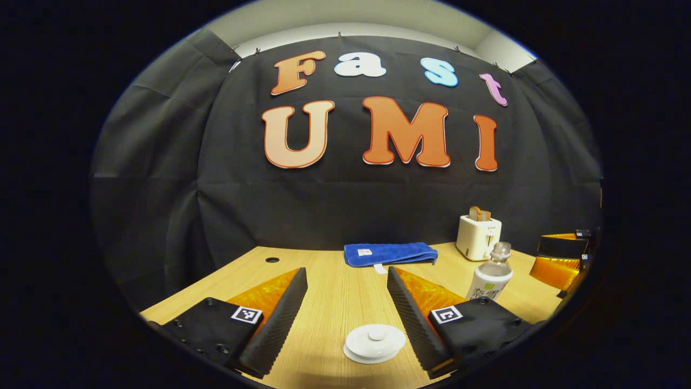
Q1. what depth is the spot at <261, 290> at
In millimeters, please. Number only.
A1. 97

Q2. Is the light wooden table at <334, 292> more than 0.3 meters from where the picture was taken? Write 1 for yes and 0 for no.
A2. 1

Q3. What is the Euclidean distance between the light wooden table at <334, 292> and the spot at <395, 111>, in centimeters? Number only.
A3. 72.3

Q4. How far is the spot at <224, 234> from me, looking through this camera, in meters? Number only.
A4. 0.646

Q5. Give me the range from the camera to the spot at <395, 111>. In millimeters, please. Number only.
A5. 568

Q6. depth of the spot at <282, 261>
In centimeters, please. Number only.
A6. 58.3

